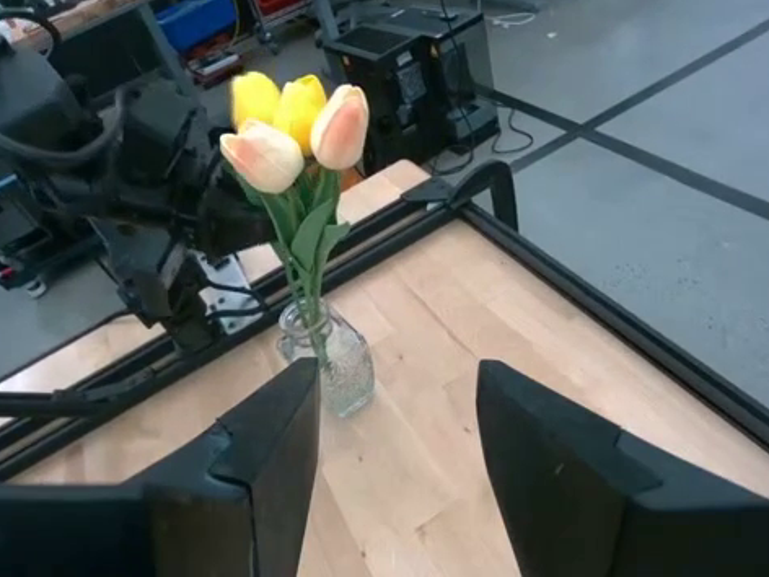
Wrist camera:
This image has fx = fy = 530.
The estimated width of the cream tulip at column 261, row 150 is 4 centimetres.
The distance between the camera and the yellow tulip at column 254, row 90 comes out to 31 centimetres.
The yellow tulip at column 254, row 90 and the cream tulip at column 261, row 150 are 5 centimetres apart.
